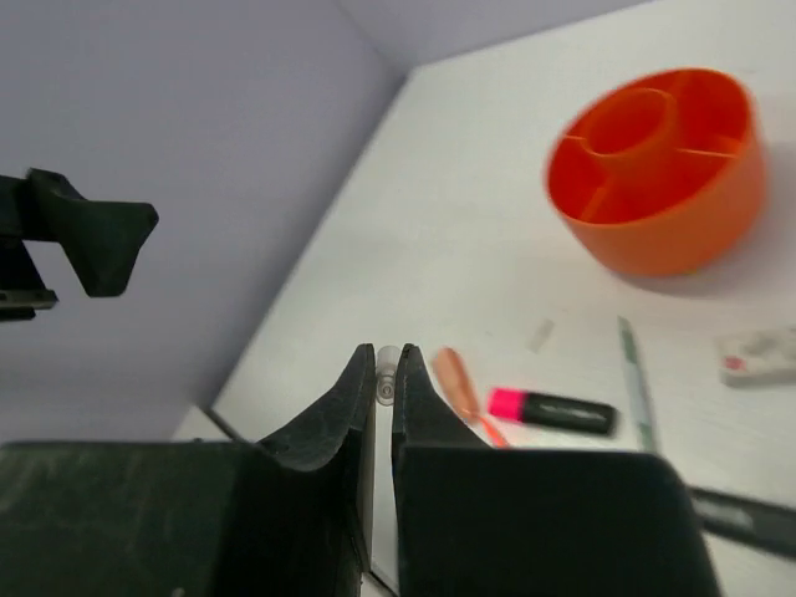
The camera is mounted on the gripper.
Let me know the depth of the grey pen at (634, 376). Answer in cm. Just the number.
37.4
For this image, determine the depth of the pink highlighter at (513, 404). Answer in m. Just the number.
0.411
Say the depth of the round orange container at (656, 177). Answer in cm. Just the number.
35.0
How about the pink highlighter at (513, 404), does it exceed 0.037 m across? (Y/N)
N.
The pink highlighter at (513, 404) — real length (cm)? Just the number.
10.6
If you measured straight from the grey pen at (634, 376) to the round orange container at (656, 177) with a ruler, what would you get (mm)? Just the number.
150
